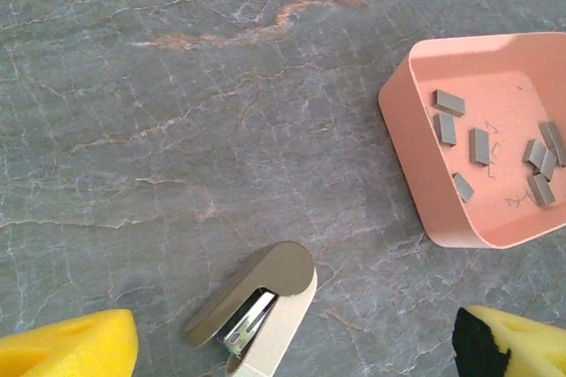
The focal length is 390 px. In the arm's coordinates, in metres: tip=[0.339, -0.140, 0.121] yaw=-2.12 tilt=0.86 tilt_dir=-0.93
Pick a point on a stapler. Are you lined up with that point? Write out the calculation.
Stapler: pixel (255, 315)
Spot straight below the gripper: (217, 323)
Offset right in the image: about 0.018 m
Offset up in the image: about 0.003 m
Image right, in the arm's axes = (cos(yaw), sin(yaw)) = (cos(-2.12), sin(-2.12)) = (-0.522, -0.853)
Image up, in the arm's axes = (-sin(yaw), cos(yaw)) = (0.853, -0.522)
Move = offset right * image right + offset up * image up = 0.018 * (-0.522, -0.853) + 0.003 * (0.853, -0.522) = (-0.007, -0.017) m
Goal = tip + move = (0.339, -0.140) + (-0.007, -0.017) = (0.332, -0.157) m
Distance to move = sqrt((-0.007)^2 + (-0.017)^2) = 0.018 m
Lined up (within 0.02 m)? 0.018 < 0.02, so yes
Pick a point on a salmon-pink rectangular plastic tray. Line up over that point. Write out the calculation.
Salmon-pink rectangular plastic tray: pixel (517, 82)
Spot straight below the gripper: (217, 323)
Offset right in the image: about 0.247 m
Offset up in the image: about 0.188 m
Image right, in the arm's axes = (cos(yaw), sin(yaw)) = (cos(-2.12), sin(-2.12)) = (-0.522, -0.853)
Image up, in the arm's axes = (-sin(yaw), cos(yaw)) = (0.853, -0.522)
Move = offset right * image right + offset up * image up = 0.247 * (-0.522, -0.853) + 0.188 * (0.853, -0.522) = (0.031, -0.309) m
Goal = tip + move = (0.339, -0.140) + (0.031, -0.309) = (0.370, -0.449) m
Distance to move = sqrt(0.031^2 + (-0.309)^2) = 0.311 m
Lined up before moving (within 0.02 m)? 0.311 >= 0.02, so no
